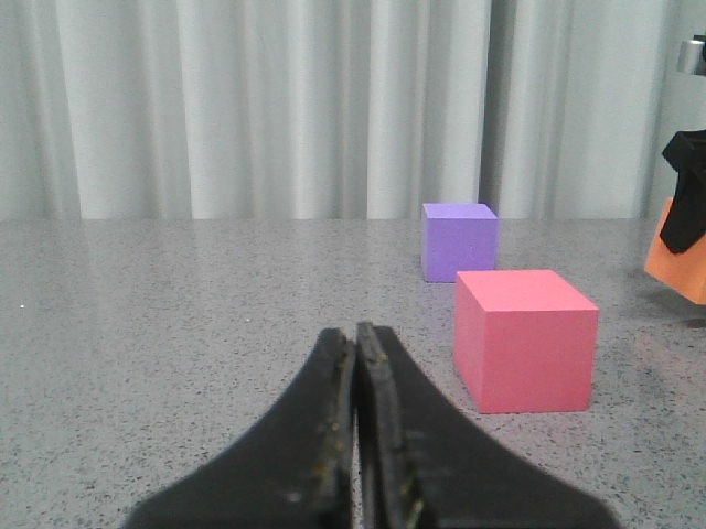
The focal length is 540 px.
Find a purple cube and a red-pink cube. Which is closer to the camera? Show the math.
Purple cube: at (459, 231), depth ≈ 47.5 cm
Red-pink cube: at (525, 327), depth ≈ 28.4 cm
Compare the depths: 28.4 < 47.5
Closer to the camera: red-pink cube
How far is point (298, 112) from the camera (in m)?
0.693
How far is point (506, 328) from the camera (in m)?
0.284
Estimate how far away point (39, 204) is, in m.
0.746
